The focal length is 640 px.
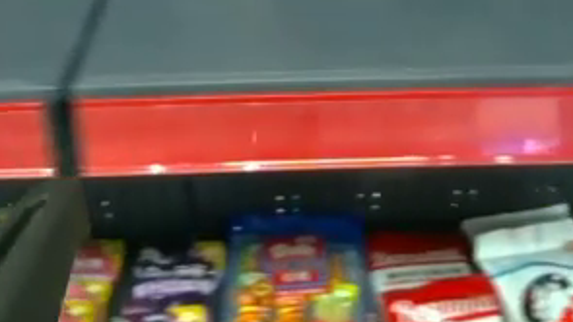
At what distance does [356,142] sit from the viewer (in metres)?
0.331

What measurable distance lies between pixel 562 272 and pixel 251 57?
0.498 m

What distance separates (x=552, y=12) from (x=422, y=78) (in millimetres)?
114

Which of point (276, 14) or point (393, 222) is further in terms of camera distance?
point (393, 222)

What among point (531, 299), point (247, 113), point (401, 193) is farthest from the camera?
point (401, 193)

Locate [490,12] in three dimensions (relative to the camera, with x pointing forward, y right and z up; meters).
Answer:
(0.388, 0.121, 0.087)

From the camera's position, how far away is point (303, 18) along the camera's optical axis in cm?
38.6

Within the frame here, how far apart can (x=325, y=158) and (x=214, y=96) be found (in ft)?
0.214

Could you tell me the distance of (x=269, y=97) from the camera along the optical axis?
12.97 inches

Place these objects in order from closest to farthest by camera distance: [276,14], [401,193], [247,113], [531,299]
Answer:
[247,113] → [276,14] → [531,299] → [401,193]

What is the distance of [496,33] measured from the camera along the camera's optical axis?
1.201ft

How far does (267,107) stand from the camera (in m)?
0.326

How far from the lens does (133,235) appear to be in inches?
30.81

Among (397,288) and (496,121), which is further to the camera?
(397,288)

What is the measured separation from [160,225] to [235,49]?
464mm

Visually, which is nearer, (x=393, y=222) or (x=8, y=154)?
(x=8, y=154)

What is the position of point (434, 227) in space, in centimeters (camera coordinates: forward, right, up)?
(81.1, 18.9, -8.8)

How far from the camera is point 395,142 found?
33.1 cm

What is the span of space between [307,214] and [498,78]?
0.483m

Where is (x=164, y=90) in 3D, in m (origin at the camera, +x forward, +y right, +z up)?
(0.329, -0.062, 0.035)

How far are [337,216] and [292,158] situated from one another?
18.42 inches

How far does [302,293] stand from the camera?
685mm

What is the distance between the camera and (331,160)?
33.3 cm
